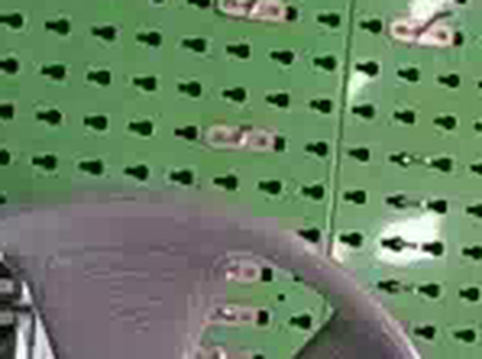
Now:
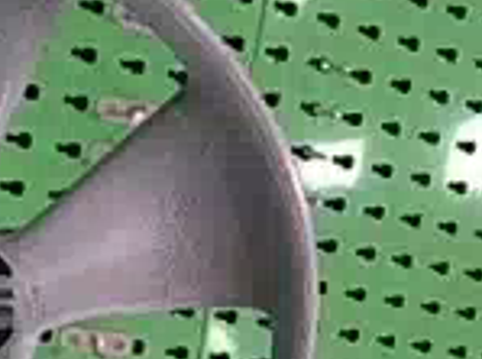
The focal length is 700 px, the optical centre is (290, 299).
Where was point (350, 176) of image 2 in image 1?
[441, 261]
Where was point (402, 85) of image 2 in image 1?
out of view
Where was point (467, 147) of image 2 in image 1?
out of view
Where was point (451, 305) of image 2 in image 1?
out of view
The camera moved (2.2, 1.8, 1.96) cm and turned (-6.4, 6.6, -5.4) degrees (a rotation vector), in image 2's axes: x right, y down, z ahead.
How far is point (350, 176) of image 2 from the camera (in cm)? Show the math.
Same point in image 1: (441, 261)
Lens distortion: small
Without the rotation = (441, 261) rotated by (6.4, -6.6, 5.4) degrees = (366, 194)
Disparity in y = 194 - 176 = 18 px
Pixels from centre = 194 - 299 = -105 px
Depth = (focal length * move down - pixels from centre * move ahead) / disparity = (700 * 1.8 - (-105) * 1.96) / 18 = (1260 - (-205.8)) / 18 = 1465.8 / 18 = 81.4 cm
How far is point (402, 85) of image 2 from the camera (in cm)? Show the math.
Same point in image 1: out of view, so can't triangulate
Estimated depth: about 83.1 cm
